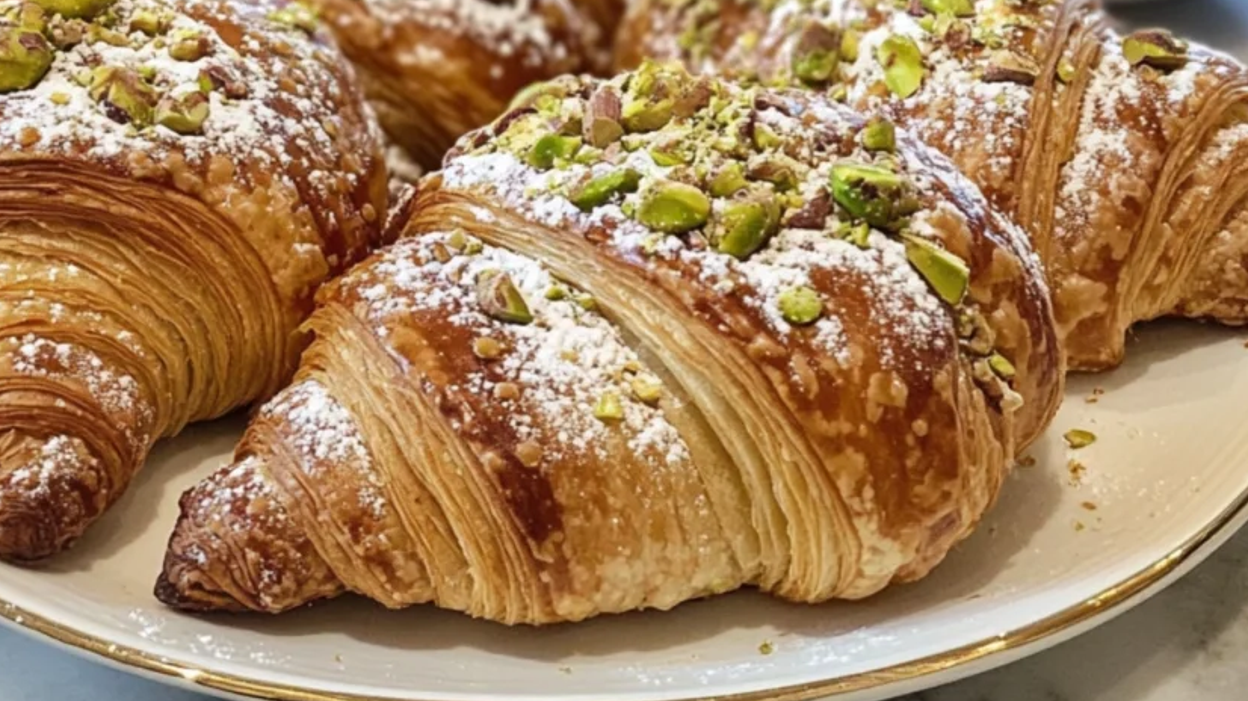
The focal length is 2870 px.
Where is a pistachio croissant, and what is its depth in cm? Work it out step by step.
Location: (639, 375)
Edges: (182, 505), (1037, 269)
Size in the image = sqrt((1037 - 182)^2 + (505 - 269)^2) = 887 px
Actual size: about 13.0 cm
Depth = focal length * actual size / size in the image = 2870 * 13.0 / 887 = 42.1 cm
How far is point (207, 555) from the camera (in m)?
0.42
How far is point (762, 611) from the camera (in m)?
0.42
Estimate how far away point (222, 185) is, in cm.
44.8
